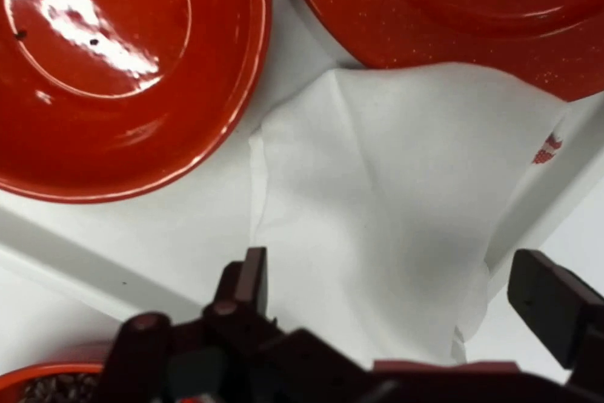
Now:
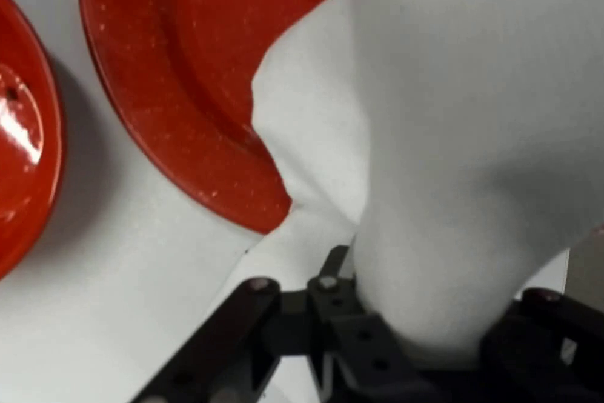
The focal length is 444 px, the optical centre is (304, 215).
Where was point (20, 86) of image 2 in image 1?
out of view
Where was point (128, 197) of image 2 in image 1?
[279, 82]
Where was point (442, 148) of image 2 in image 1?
out of view
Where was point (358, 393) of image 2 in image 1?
on the gripper
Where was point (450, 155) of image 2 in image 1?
out of view
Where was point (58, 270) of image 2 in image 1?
[207, 166]
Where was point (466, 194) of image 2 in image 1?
out of view
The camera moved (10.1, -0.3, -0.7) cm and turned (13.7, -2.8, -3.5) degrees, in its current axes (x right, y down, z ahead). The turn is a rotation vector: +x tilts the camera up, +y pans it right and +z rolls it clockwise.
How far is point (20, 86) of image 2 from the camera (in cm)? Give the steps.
Same point in image 1: out of view, so can't triangulate
Depth by eye ≈ 23.6 cm
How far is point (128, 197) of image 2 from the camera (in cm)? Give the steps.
Same point in image 1: (279, 82)
Lens distortion: small
Corrected for the turn = (279, 82) rotated by (-13.7, 2.8, 3.5) degrees = (306, 191)
Disparity in x = 306 - 128 = 178 px
Pixels from centre = 306 - 304 = 2 px
Depth = (focal length × move right - pixels from centre × move ahead) / disparity = (444 × 10.1 - 2 × (-0.7)) / 178 = (4484.4 - (-1.4)) / 178 = 4485.8 / 178 = 25.2 cm
